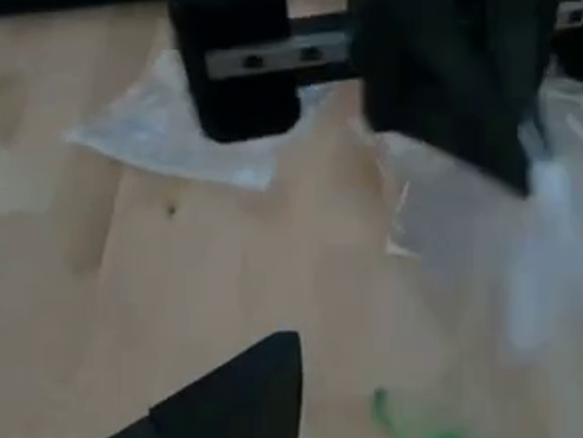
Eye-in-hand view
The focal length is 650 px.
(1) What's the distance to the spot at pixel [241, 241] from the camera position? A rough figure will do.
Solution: ~40 cm
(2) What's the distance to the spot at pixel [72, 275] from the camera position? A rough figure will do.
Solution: ~41 cm
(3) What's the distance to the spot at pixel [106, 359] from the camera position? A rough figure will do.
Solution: ~37 cm
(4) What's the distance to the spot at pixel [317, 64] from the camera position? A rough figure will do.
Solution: ~24 cm
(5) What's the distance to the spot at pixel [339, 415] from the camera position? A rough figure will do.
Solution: ~32 cm
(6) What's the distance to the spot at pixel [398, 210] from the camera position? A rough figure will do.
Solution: ~39 cm
